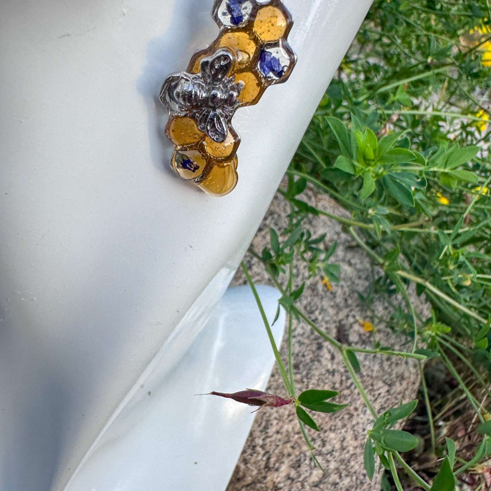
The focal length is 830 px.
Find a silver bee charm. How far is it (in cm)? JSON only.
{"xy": [205, 94], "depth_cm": 13.9}
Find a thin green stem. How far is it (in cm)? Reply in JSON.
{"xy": [269, 333], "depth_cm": 17.7}
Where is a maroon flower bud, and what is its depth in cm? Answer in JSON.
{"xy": [256, 398], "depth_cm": 16.0}
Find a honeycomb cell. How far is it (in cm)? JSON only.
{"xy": [221, 179], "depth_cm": 14.4}
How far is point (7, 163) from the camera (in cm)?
14.5
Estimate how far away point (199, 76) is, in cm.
13.8
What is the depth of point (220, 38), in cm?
13.8
